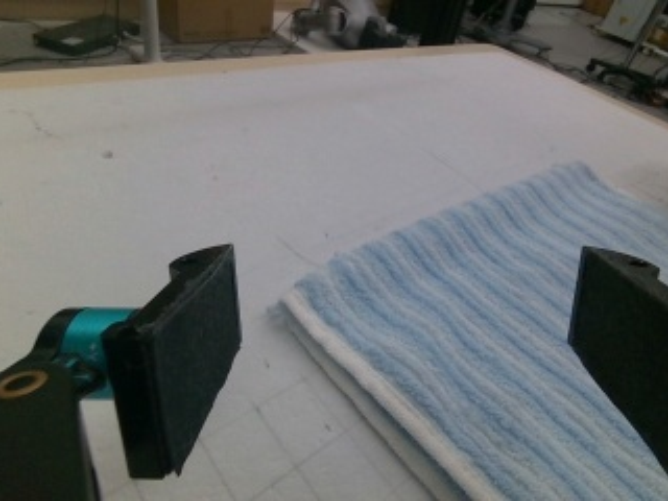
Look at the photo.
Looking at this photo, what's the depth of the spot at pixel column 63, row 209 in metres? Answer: 0.212 m
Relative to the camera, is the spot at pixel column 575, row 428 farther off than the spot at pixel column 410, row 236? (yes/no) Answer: No
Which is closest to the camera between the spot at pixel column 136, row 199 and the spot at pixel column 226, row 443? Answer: The spot at pixel column 226, row 443
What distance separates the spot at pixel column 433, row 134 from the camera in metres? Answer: 0.348 m
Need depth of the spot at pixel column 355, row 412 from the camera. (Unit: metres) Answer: 0.158 m
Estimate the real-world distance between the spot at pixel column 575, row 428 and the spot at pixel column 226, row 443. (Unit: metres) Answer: 0.127 m
